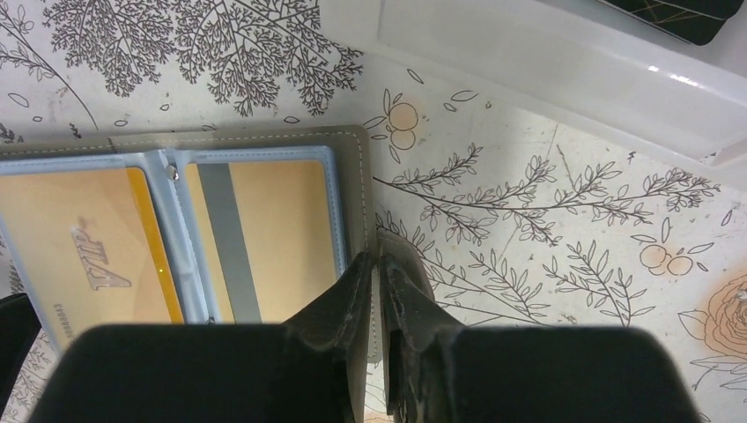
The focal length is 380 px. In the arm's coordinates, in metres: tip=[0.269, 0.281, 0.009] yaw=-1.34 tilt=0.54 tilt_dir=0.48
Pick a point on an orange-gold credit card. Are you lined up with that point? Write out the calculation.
Orange-gold credit card: pixel (78, 215)
Spot straight below the gripper: (375, 260)
Error right in the picture ≈ -0.127 m
Error up in the picture ≈ 0.013 m
Picture right, in the arm's axes = (cos(yaw), sin(yaw)) = (cos(-1.34), sin(-1.34)) = (0.229, -0.973)
Picture up, in the arm's axes = (-sin(yaw), cos(yaw)) = (0.973, 0.229)
Move = error right · picture right + error up · picture up = -0.127 · (0.229, -0.973) + 0.013 · (0.973, 0.229) = (-0.016, 0.127) m
Target = tip + move = (0.269, 0.281) + (-0.016, 0.127) = (0.253, 0.408) m
Distance to move = √((-0.016)² + 0.127²) = 0.128 m
Lined up (within 0.02 m)? 0.128 ≥ 0.02, so no
